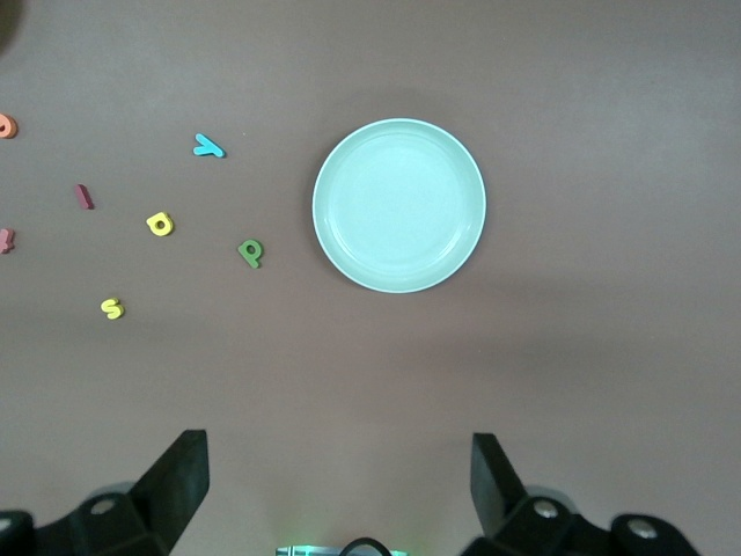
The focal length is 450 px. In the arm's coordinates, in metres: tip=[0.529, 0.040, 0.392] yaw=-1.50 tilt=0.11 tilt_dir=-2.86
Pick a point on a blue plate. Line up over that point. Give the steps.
Blue plate: pixel (400, 196)
Spot straight below the gripper: (353, 258)
Error right in the picture ≈ 0.056 m
Error up in the picture ≈ 0.073 m
Picture right, in the arm's axes = (cos(yaw), sin(yaw)) = (cos(-1.50), sin(-1.50)) = (0.071, -0.997)
Picture up, in the arm's axes = (-sin(yaw), cos(yaw)) = (0.997, 0.071)
Move = error right * picture right + error up * picture up = 0.056 * (0.071, -0.997) + 0.073 * (0.997, 0.071) = (0.077, -0.051) m
New position = tip + move = (0.529, 0.040) + (0.077, -0.051) = (0.606, -0.011) m
Length of the move = sqrt(0.077^2 + (-0.051)^2) = 0.092 m
Lined up to begin with (within 0.02 m)? 0.092 >= 0.02, so no
